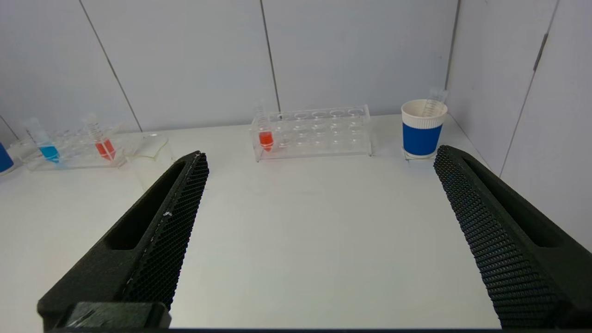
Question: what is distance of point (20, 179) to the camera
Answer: Roughly 688 mm.

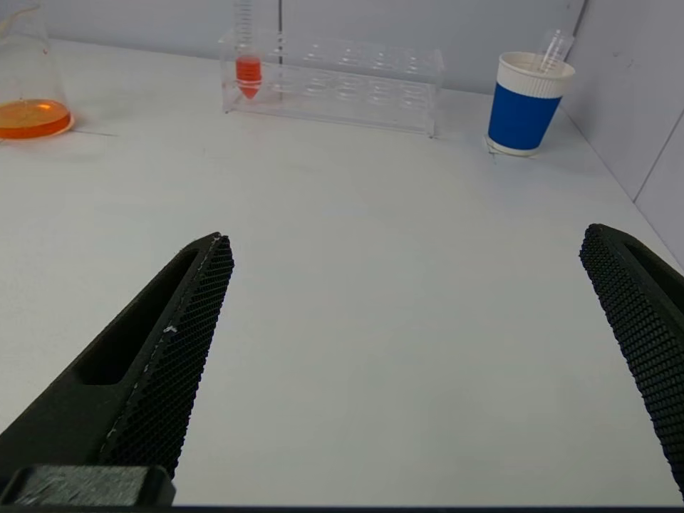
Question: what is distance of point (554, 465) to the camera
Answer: Roughly 220 mm.

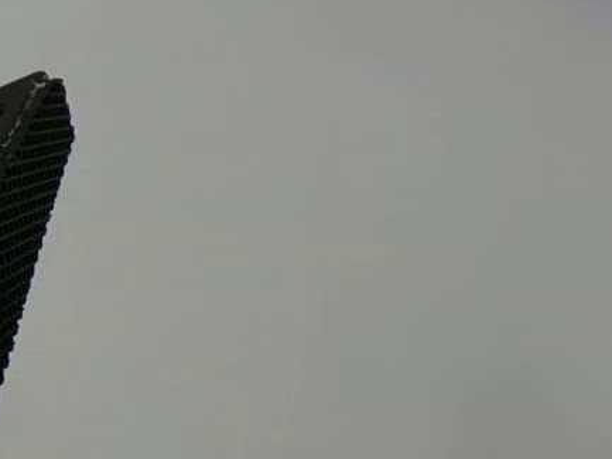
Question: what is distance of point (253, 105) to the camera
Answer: Roughly 340 mm.

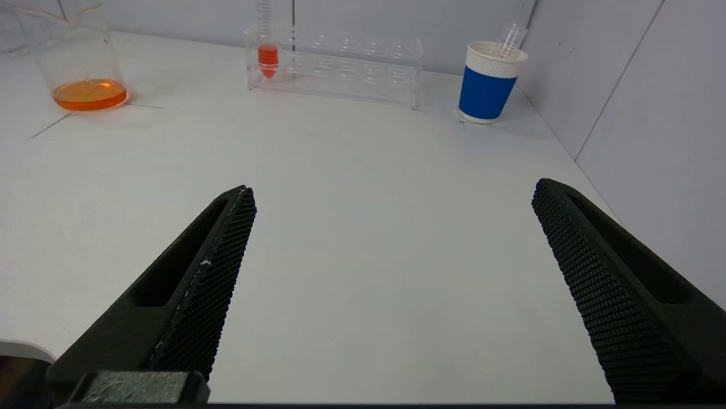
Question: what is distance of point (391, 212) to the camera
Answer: Roughly 336 mm.

